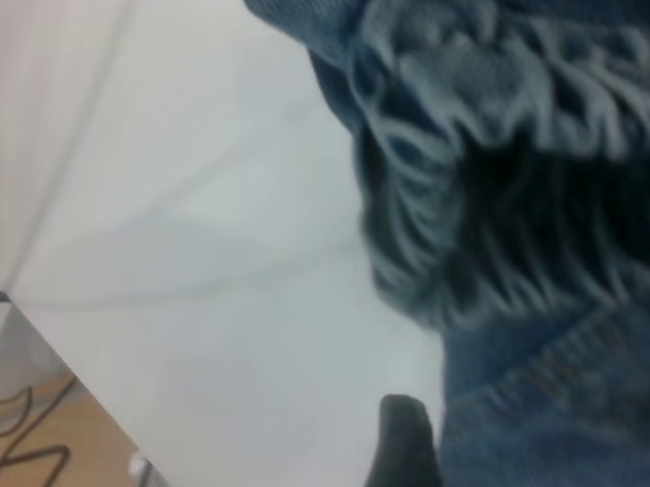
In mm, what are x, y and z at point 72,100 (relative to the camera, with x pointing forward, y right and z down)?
(277, -101, -57)

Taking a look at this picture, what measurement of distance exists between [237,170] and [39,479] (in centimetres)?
65.6

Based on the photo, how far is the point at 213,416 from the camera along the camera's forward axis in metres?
0.272

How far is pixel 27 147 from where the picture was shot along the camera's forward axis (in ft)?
0.965

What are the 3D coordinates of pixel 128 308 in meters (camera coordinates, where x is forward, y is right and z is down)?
(0.284, -0.081, 0.027)

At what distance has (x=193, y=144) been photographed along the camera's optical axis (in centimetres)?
25.3

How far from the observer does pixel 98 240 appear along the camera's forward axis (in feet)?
0.936

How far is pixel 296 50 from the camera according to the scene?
0.744ft

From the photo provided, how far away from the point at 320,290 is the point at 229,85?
0.256ft

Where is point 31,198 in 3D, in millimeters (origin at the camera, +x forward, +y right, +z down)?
(299, -127, -19)

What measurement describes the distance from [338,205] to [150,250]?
0.285 ft

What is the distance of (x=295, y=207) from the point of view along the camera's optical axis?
0.780 ft

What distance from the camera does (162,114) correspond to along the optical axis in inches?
10.13

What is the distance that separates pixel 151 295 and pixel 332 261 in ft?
0.281

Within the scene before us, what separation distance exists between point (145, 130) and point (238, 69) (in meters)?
0.048

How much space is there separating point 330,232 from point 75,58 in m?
0.127

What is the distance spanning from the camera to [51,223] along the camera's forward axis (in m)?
0.296

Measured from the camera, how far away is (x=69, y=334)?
0.305 meters
